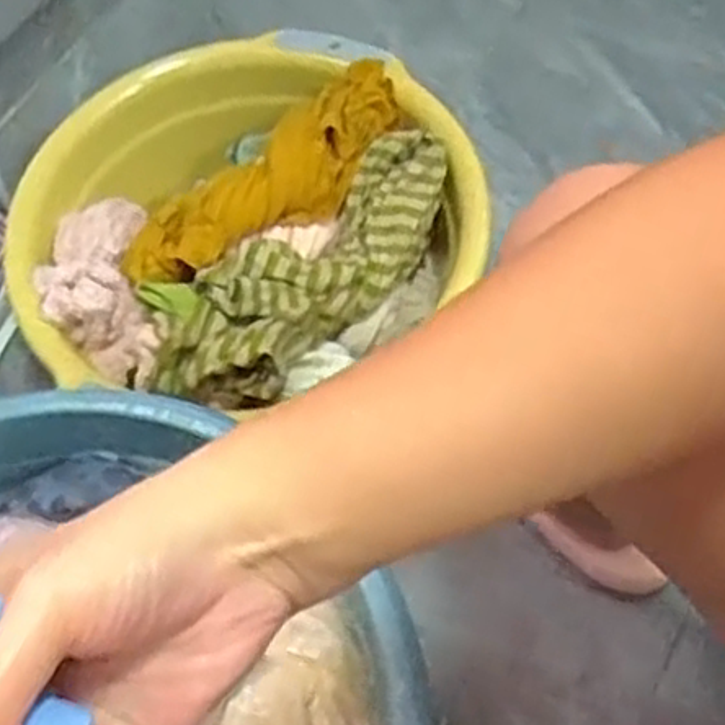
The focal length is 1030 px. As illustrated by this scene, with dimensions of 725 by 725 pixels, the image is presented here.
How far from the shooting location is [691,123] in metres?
1.04

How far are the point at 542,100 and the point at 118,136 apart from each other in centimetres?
42.0

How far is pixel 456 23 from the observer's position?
1.07 meters

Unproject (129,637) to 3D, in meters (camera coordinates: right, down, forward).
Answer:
(-0.064, 0.077, 0.292)

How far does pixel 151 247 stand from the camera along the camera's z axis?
785 millimetres

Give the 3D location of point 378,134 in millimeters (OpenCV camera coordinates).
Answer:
(13, -183, 825)

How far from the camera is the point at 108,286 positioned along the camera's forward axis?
784 millimetres

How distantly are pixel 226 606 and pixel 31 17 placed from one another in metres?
0.91

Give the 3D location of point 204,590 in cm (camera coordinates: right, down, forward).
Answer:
(-4.5, 6.6, 30.2)

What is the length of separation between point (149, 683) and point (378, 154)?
1.892ft

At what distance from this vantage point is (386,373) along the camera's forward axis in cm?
30.7

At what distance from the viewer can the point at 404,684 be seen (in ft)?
1.93

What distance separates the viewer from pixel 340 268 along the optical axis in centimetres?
76.8

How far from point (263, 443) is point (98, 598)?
0.06m

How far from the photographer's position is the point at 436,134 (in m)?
0.84

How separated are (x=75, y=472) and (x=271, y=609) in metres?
0.45

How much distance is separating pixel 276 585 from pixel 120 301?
1.665 ft

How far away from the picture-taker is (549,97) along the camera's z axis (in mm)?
1028
